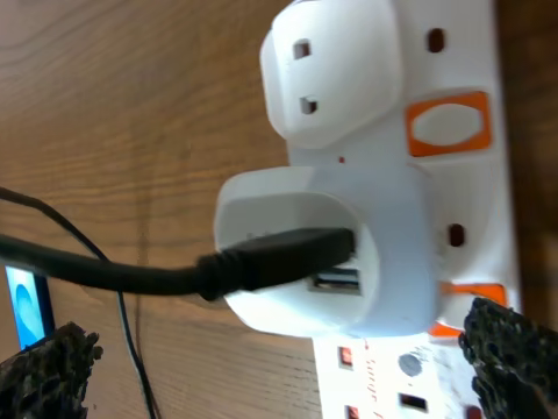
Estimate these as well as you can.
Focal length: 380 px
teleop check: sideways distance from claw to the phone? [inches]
Estimate: 8.5 inches left.

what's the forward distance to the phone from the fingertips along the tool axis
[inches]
8.3 inches or so.

